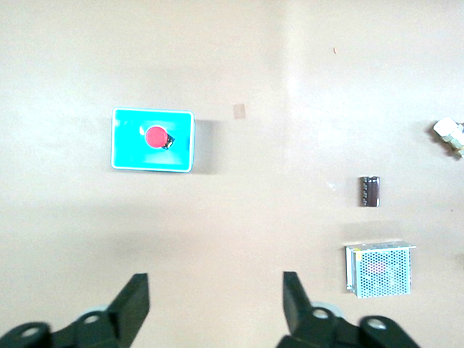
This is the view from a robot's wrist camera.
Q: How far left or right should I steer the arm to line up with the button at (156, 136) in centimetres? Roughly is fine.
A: 13 centimeters left
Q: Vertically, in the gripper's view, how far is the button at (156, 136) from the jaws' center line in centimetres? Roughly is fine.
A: 10 centimeters up
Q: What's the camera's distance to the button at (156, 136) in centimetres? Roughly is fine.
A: approx. 50 centimeters
